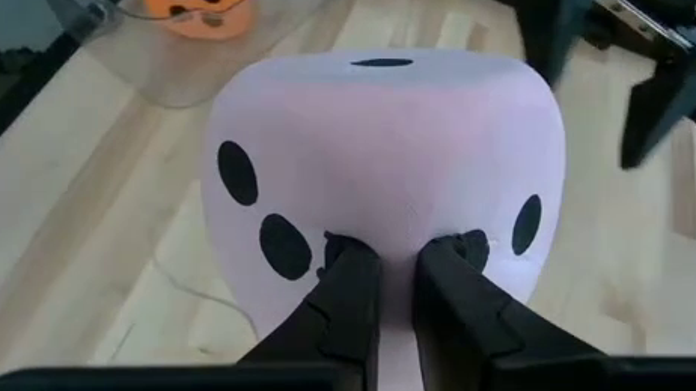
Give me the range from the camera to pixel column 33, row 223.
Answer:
Approx. 33.0 centimeters.
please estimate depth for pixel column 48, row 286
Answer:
Approx. 31.5 centimeters.
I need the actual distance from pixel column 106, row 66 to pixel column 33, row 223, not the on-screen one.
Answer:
Approx. 13.9 centimeters.
